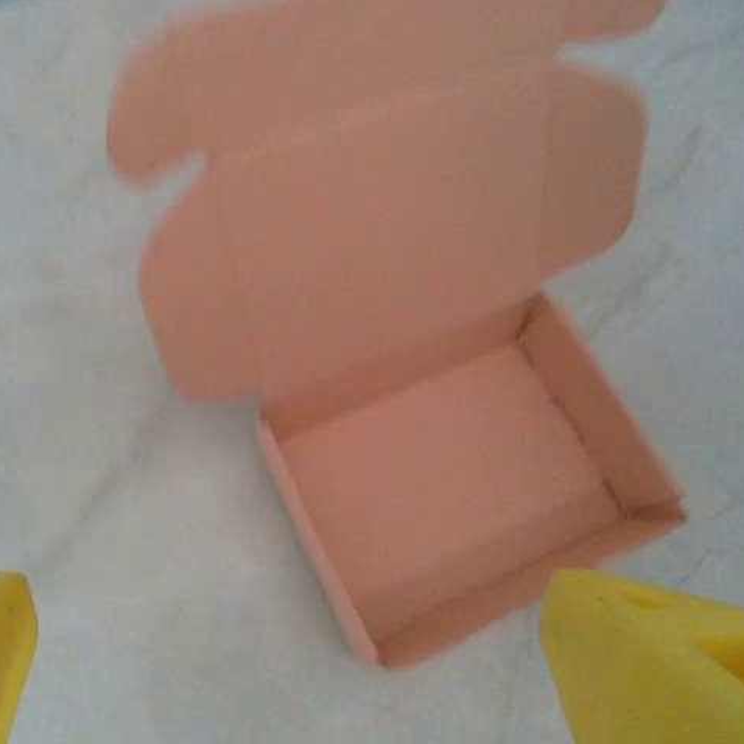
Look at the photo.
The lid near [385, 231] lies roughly 170 mm from the fingertips.
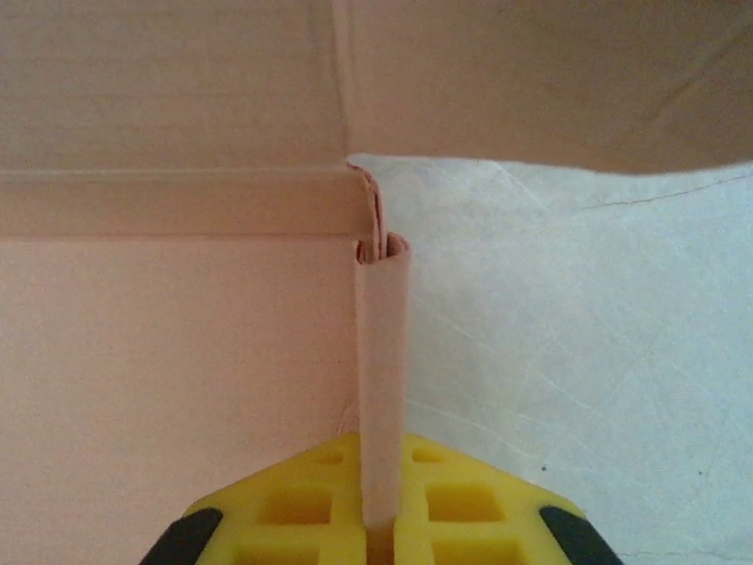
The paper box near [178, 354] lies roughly 52 mm from the fingertips.
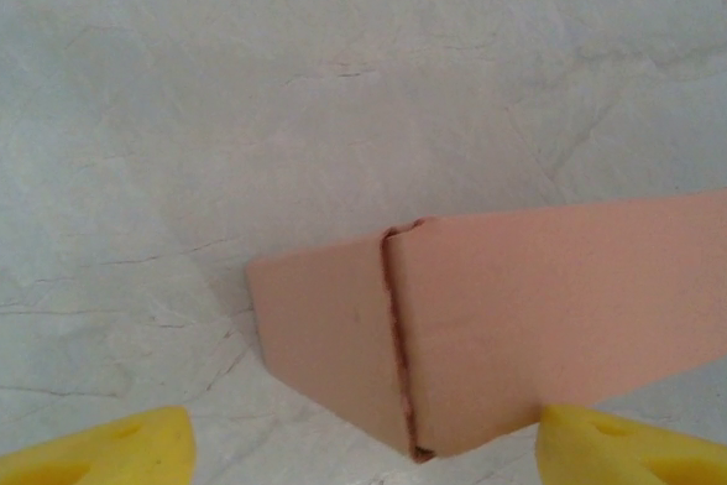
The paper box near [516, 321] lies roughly 36 mm from the fingertips.
